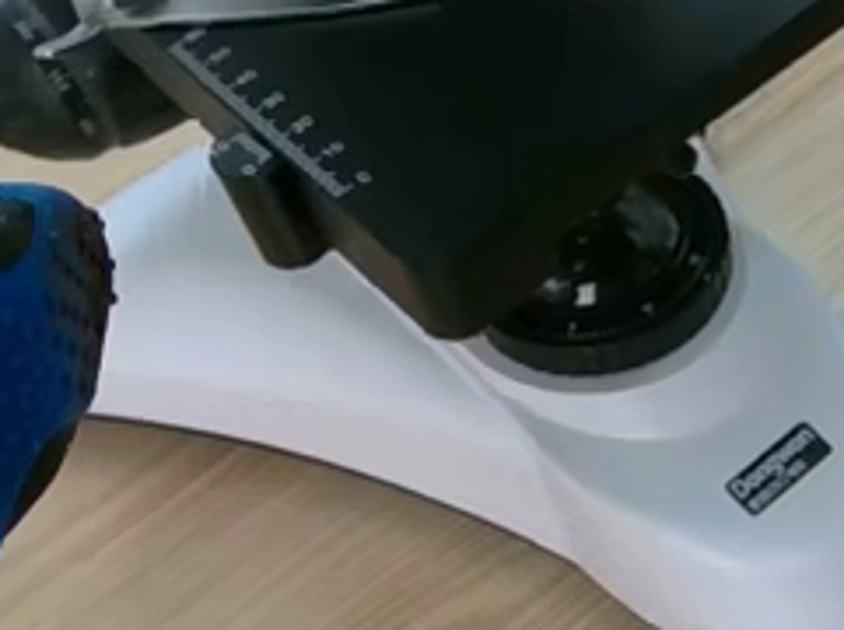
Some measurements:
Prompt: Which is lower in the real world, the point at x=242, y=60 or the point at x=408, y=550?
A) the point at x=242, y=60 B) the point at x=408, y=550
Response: B

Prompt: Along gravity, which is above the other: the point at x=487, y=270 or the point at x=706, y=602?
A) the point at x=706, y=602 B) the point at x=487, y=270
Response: B

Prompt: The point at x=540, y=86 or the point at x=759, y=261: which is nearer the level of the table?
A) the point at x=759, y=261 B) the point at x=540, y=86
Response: A

